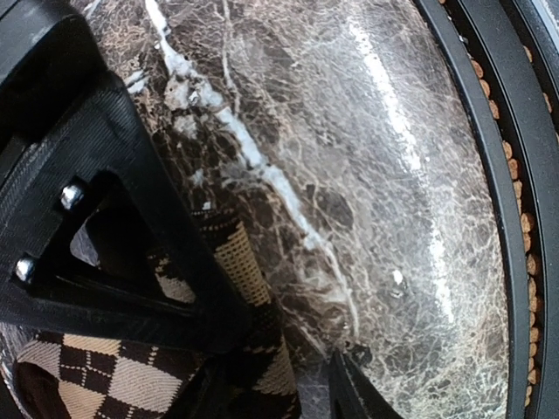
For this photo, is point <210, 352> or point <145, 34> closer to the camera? point <210, 352>
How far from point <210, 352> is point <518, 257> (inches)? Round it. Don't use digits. four inches
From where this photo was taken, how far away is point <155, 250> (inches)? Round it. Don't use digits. four inches
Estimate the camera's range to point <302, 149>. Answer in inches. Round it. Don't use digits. four inches
